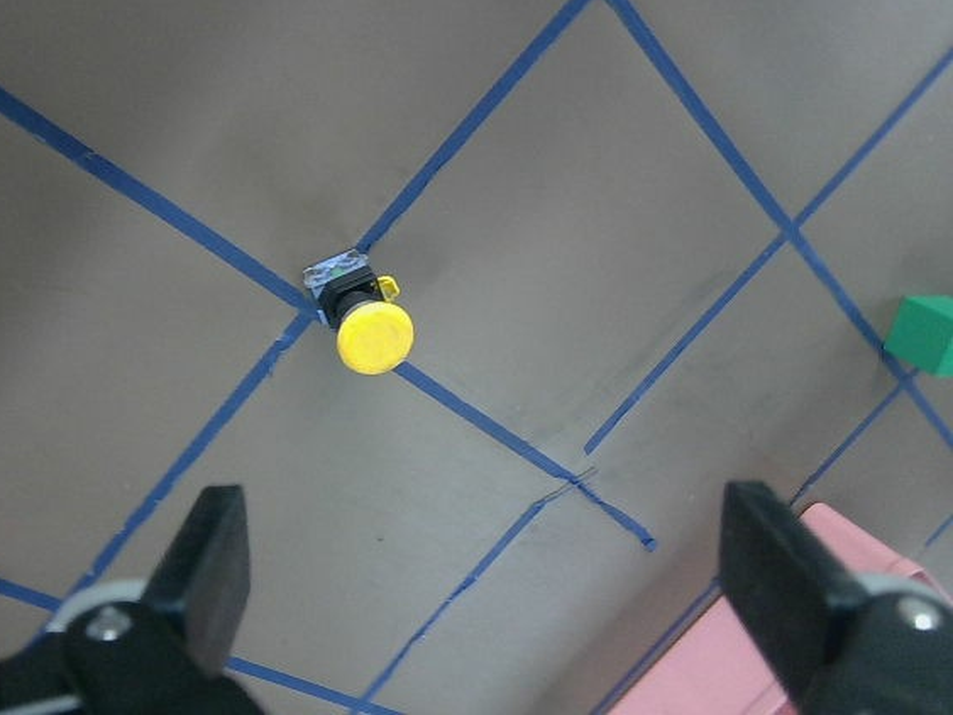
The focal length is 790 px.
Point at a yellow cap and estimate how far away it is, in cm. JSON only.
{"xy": [374, 334], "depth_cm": 37.8}
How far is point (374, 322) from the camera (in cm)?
37.5
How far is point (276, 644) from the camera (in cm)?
55.0
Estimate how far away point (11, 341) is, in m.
0.40
